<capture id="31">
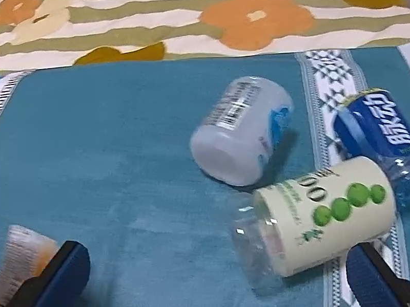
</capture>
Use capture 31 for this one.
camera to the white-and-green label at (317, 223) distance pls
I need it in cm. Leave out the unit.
17.6
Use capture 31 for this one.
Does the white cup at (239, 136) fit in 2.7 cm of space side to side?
No.
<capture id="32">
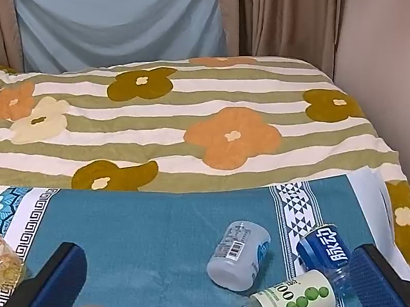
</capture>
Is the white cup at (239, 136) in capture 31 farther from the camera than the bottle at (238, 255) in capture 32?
No.
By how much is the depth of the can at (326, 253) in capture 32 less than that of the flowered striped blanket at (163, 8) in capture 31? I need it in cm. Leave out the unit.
43.3
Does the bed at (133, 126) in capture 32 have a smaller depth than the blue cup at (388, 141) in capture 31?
No.
